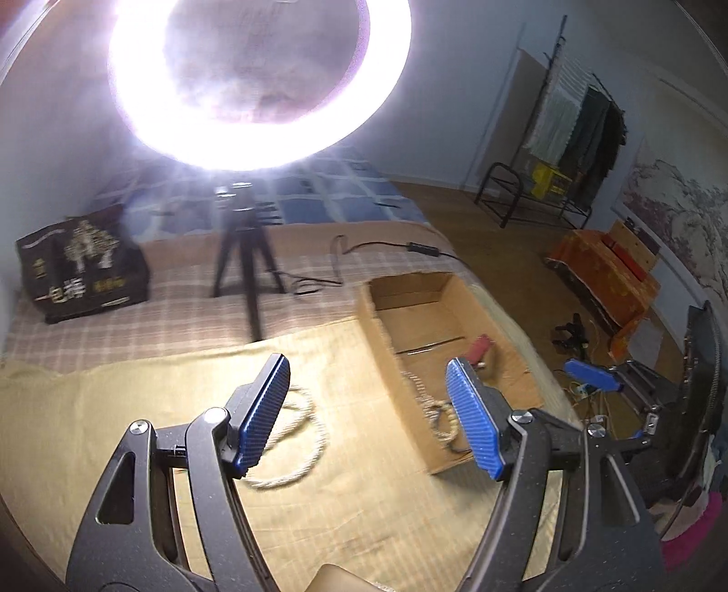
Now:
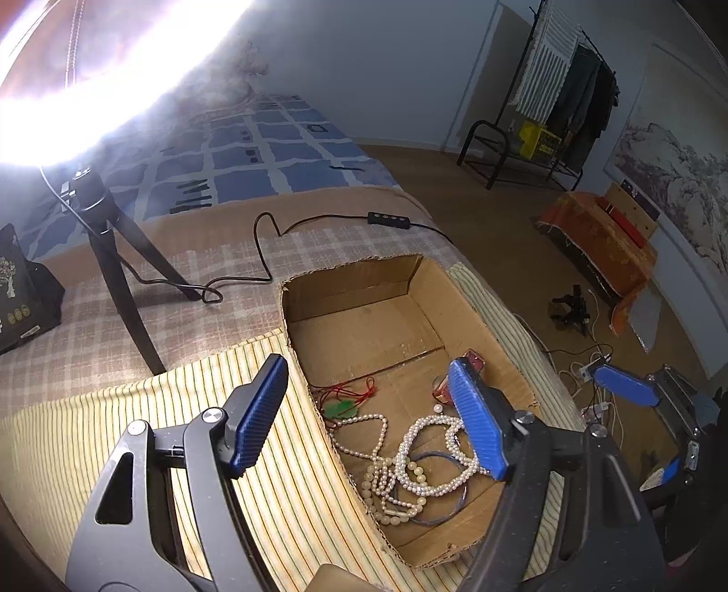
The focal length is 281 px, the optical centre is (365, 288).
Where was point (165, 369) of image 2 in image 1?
[263, 338]
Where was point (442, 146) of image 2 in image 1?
[461, 185]
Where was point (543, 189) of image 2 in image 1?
[554, 227]
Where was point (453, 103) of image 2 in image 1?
[473, 144]
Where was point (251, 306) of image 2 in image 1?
[330, 300]
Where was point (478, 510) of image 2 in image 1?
hidden
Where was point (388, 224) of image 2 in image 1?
[422, 252]
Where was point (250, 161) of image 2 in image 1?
[306, 191]
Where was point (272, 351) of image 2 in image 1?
[347, 330]
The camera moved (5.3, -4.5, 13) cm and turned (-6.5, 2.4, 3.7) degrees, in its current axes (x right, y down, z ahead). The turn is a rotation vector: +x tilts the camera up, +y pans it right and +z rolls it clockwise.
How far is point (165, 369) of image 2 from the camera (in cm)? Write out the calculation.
Match in image 1: (263, 338)
Lens distortion: too large to triangulate
Depth by eye ≈ 21.8 cm
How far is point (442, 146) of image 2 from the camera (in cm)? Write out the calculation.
Match in image 1: (461, 185)
Lens distortion: too large to triangulate
Depth by eye ≈ 183.7 cm
